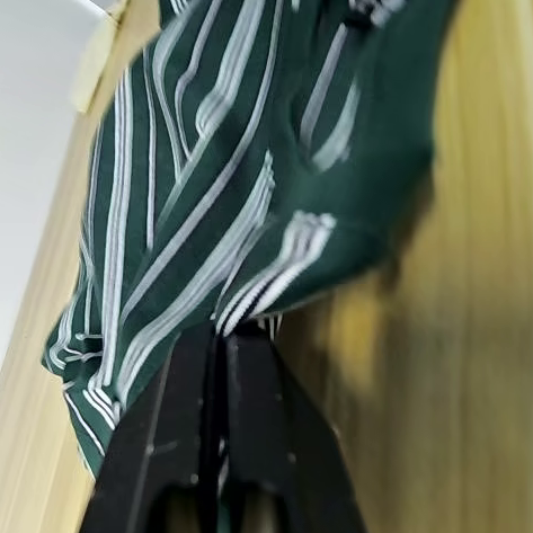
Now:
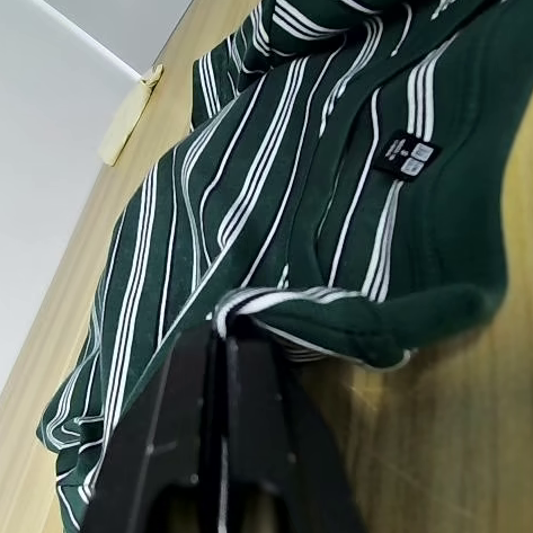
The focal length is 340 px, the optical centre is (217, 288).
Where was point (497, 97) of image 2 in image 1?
out of view
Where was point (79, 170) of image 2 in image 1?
[54, 123]
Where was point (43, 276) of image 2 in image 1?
[32, 237]
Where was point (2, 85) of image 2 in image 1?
out of view
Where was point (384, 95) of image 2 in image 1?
out of view
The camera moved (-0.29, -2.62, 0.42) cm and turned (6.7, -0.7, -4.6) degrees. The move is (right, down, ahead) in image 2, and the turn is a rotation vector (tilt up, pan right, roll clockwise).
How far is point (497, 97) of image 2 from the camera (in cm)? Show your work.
In image 1: out of view, so can't triangulate
Depth by eye: about 9.8 cm
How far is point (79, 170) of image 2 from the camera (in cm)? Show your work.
In image 1: (54, 123)
Lens distortion: small
Without the rotation = (54, 123) rotated by (-6.7, 0.7, 4.6) degrees = (78, 159)
Parallax in y = 159 - 170 = -11 px
Pixels from centre = 159 - 288 = -129 px
Depth = (focal length * move down - pixels from centre * move ahead) / parallax = (340 * (-2.62) - (-129) * 0.42) / (-11) = (-890.8 - (-54.18)) / (-11) = -836.62 / (-11) = 76.1 cm
